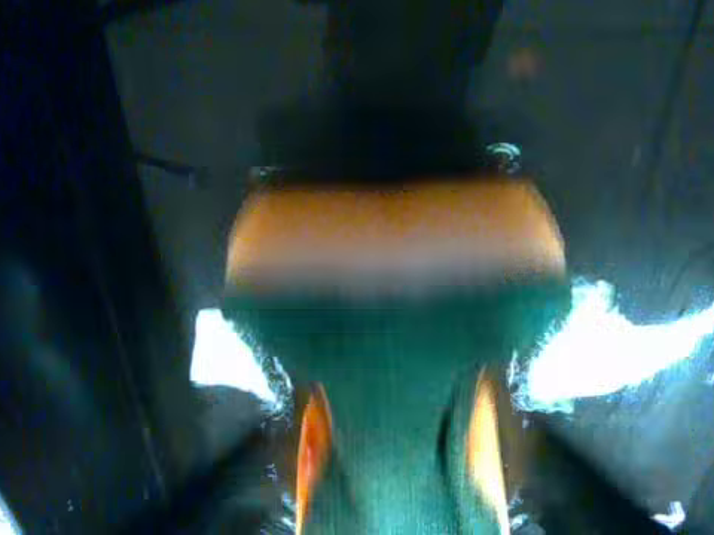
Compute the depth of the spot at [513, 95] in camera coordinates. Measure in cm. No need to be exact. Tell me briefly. The camera sees the spot at [513, 95] at a depth of 9 centimeters.
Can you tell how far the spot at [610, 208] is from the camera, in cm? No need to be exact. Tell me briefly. Along the camera's viewing axis, the spot at [610, 208] is 10 centimeters out.
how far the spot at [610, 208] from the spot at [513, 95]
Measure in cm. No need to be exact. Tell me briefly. Taking depth into account, the spot at [610, 208] and the spot at [513, 95] are 3 centimeters apart.
